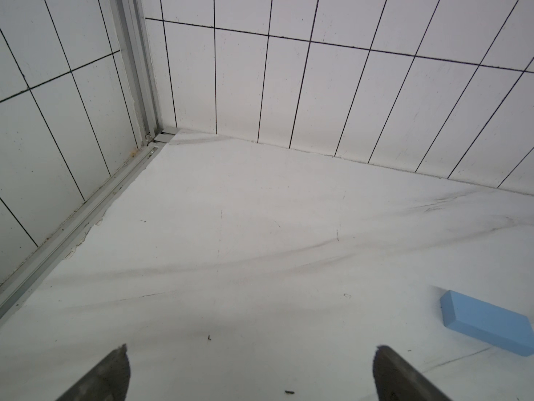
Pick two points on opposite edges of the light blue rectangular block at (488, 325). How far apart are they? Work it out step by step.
Physical size ≈ 3.3 cm
Opposite edges: (483, 341), (496, 306)
Apparent size = √((496 - 483)² + (341 - 306)²) = 37 px
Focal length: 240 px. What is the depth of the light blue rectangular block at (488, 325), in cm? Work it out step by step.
Depth = focal length × physical size / apparent size = 240 × 3.3 / 37 = 21.4 cm
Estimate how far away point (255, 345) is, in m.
0.186
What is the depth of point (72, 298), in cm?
20.0
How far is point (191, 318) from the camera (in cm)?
19.6
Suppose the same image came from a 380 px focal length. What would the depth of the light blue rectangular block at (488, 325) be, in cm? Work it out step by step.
Depth = focal length × physical size / apparent size = 380 × 3.3 / 37 = 33.9 cm
